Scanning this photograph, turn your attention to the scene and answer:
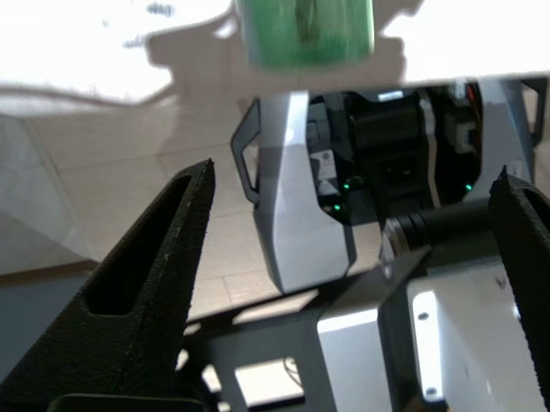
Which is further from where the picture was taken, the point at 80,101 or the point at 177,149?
the point at 177,149

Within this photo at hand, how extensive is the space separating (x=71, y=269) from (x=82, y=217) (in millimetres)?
166

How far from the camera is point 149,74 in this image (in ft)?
0.815

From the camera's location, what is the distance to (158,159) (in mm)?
1207

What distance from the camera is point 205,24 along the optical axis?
23.4cm

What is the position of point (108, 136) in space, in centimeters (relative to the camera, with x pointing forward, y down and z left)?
(116.0, -17.0, 40.4)

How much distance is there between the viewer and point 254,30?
0.512ft

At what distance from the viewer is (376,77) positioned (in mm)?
254

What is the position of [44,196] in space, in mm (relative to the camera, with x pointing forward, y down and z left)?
(1226, -26, 584)

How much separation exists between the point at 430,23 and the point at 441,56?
0.020 meters

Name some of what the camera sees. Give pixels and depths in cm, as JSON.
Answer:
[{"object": "green bottle", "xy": [303, 4], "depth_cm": 14.8}]

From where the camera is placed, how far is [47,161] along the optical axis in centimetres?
118.8

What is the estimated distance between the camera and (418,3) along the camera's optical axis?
0.231m

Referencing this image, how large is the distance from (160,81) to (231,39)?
44mm

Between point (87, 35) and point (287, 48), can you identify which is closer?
point (287, 48)

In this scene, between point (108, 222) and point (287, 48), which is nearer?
point (287, 48)

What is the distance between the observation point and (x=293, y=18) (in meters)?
0.150

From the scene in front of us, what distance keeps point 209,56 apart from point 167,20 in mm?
26
